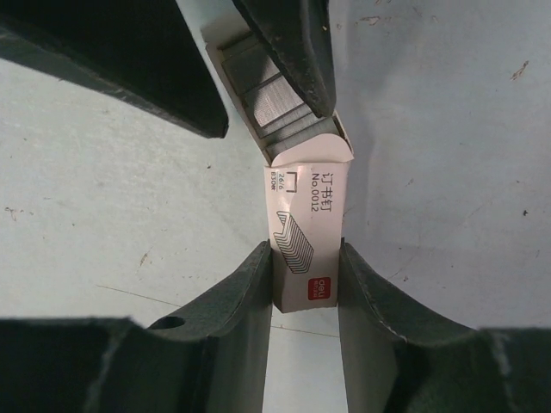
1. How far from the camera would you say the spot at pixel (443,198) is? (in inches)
5.5 in
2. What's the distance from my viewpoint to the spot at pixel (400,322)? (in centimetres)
7.1 cm
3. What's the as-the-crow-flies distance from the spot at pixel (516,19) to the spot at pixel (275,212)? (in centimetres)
10.5 cm
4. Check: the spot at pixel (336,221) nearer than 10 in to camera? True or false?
true
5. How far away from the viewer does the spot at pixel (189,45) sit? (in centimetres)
11.2 cm
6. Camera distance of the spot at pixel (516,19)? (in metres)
0.118 m
